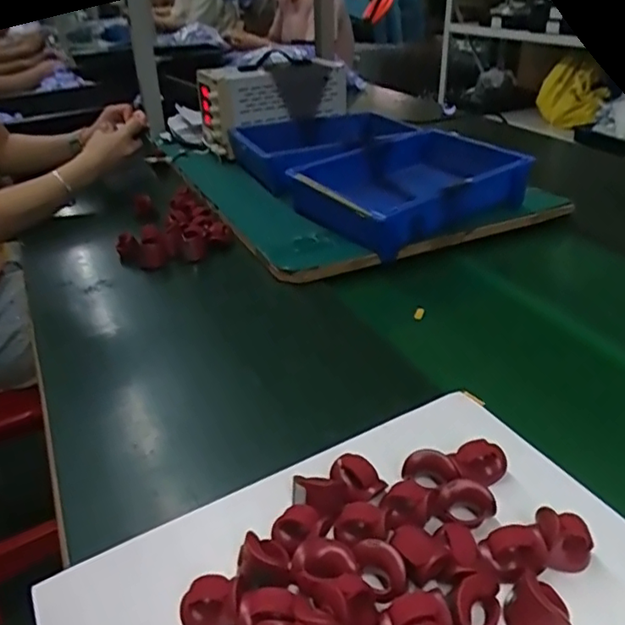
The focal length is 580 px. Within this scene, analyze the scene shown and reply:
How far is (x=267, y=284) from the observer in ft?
2.473

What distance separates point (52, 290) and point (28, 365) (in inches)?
12.16

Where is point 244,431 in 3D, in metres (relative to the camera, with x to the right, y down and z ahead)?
(-0.104, 0.182, 0.893)

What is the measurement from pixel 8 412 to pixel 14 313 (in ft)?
0.741

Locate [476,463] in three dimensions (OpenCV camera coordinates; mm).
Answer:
(122, 112, 434)

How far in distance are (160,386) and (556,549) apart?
589 mm

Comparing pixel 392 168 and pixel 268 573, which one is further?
pixel 392 168

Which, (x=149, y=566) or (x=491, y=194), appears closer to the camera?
(x=149, y=566)

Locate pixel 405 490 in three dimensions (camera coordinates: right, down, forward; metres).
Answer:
(0.064, 0.124, 0.406)

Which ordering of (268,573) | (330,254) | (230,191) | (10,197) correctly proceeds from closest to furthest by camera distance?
(268,573), (330,254), (10,197), (230,191)

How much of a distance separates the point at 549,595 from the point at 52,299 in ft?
1.992

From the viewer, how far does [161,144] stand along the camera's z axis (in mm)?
1190

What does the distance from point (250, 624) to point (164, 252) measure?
0.517 metres

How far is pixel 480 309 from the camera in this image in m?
0.808

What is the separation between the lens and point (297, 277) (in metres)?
0.700

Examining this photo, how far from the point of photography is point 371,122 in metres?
1.116

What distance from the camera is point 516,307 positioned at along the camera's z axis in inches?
33.67

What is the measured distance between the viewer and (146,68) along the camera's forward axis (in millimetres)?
1091

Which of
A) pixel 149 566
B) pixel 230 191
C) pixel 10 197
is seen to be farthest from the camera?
pixel 230 191

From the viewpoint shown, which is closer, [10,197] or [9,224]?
[10,197]

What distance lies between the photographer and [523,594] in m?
0.345

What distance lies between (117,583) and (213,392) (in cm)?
44.2

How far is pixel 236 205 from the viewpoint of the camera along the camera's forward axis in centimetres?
110.3
